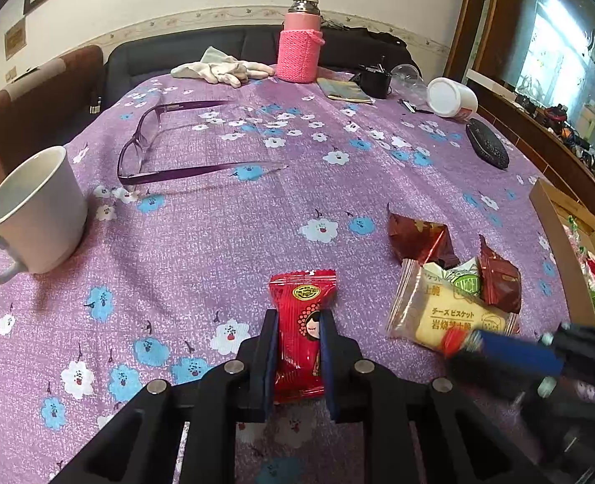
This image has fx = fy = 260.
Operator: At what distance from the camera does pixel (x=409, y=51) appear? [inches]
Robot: Around 49.0 in
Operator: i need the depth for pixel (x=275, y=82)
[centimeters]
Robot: Around 40.3 cm
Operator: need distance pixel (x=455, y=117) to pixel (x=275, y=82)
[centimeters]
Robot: Around 36.7 cm
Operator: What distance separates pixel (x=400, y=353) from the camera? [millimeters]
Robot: Around 123 mm
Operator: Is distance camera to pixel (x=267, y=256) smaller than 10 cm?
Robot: No
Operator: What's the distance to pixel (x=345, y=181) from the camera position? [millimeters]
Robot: Around 215 mm
